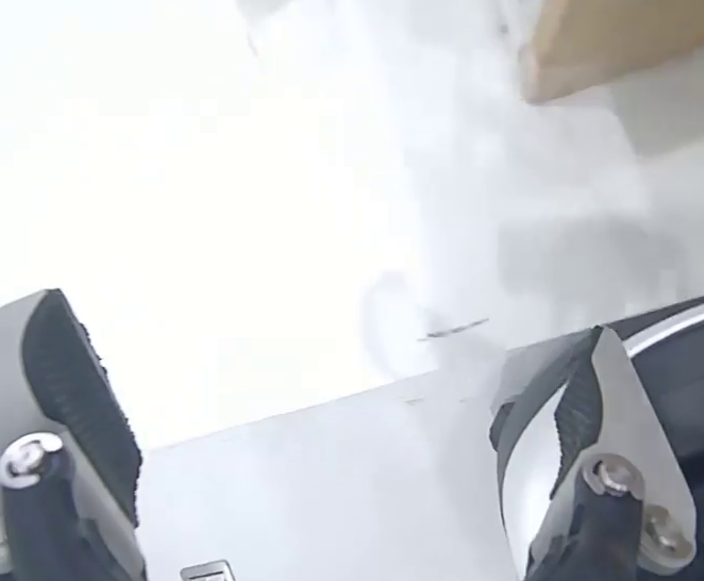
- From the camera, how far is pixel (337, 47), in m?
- About 0.261 meters
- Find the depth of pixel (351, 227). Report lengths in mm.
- About 268 millimeters
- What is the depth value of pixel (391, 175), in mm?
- About 261 millimeters
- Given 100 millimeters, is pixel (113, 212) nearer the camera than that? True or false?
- False
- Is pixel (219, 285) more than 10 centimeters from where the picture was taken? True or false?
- True
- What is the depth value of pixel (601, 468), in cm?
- About 8.1 centimeters
